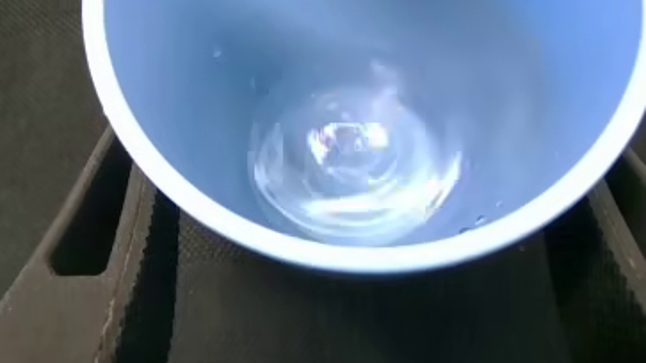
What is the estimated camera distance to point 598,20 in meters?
0.083

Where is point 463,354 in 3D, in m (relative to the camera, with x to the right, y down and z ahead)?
(0.039, 0.048, 0.167)

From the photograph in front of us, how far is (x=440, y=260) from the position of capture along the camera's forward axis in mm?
64

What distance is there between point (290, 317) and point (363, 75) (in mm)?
74

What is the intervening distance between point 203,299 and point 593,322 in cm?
11.6

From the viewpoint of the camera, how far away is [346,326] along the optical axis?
0.561 ft

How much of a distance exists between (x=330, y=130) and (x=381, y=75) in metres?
0.020

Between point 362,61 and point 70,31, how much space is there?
12.3cm

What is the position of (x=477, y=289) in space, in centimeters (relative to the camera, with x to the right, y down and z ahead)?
(4.4, 3.1, 17.1)

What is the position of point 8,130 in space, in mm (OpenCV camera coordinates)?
(-111, -18, 197)

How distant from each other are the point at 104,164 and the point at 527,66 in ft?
0.256

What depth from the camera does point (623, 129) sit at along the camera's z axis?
6.9 cm

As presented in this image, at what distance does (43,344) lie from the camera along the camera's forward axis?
0.238 ft

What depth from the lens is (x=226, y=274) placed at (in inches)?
7.00

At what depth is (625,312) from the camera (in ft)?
0.272

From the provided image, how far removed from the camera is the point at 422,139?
148mm

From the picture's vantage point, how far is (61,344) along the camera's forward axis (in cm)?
7.3
